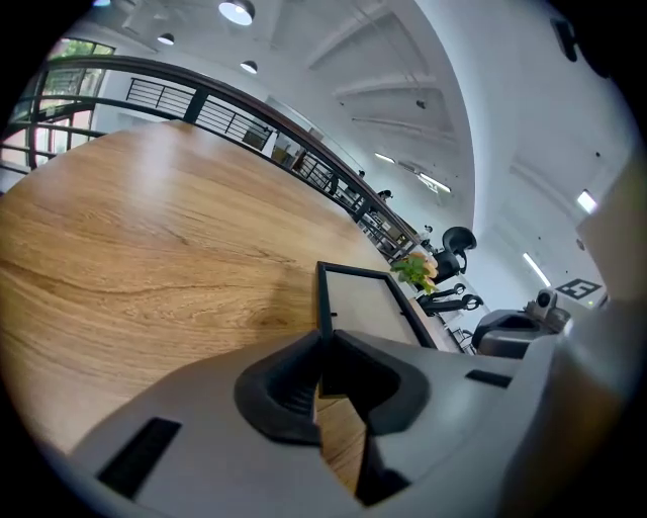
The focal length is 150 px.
Measure how far the spot at pixel (388,177) and the spot at pixel (188,248) are from each other. Measure in m. Format: JSON Answer: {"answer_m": 6.425}
What's the distance to the spot at pixel (235,207) from the camera position? Measure in m. Format: JSON Answer: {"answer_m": 0.218}
In this picture, how far from the camera is the spot at pixel (371,323)? Measure in m. Format: JSON Answer: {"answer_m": 0.134}
Tell me the distance from the camera to the spot at pixel (367,144). Measure in m. Format: JSON Answer: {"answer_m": 5.050}
